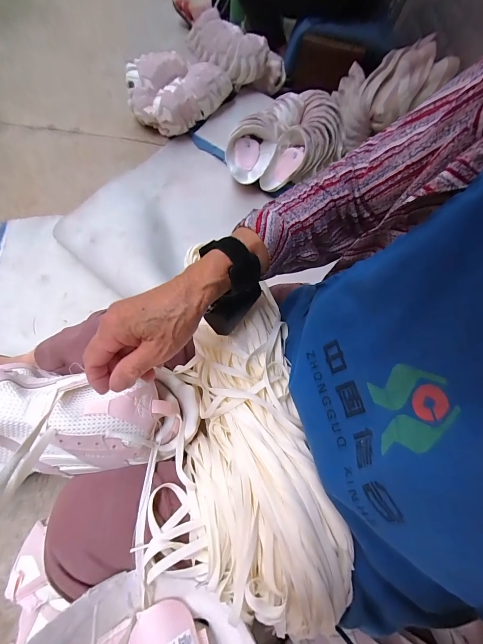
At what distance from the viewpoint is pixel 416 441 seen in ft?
0.67

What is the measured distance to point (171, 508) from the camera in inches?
11.61

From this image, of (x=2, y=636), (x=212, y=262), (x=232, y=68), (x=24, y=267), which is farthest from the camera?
(x=232, y=68)

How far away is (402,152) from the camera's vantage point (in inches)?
9.59

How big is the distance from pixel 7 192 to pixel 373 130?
53.81 inches

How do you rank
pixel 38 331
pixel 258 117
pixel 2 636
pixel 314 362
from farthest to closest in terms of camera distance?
pixel 258 117 > pixel 38 331 > pixel 2 636 > pixel 314 362

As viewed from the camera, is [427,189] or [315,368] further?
[315,368]

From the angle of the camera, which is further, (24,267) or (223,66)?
(223,66)

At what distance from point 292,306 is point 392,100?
1016 mm

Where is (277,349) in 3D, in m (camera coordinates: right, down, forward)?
(0.043, 0.032, 0.351)

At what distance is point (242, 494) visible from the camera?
28.0 cm

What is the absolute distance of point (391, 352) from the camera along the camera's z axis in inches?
9.44

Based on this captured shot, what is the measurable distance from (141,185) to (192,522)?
103.7 cm

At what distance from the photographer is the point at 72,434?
0.971 feet

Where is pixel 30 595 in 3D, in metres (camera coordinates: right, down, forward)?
(-0.280, 0.362, 0.395)

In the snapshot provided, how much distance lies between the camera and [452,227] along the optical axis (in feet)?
0.63

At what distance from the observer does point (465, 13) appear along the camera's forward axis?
2.943ft

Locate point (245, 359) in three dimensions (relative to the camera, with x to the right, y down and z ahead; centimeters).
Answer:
(0.5, 4.2, 33.2)

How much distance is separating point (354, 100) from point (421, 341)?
1155 mm

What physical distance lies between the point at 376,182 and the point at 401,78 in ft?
3.45

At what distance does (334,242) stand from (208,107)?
3.686 ft

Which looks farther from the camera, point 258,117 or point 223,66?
point 223,66

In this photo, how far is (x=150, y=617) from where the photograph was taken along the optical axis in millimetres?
286
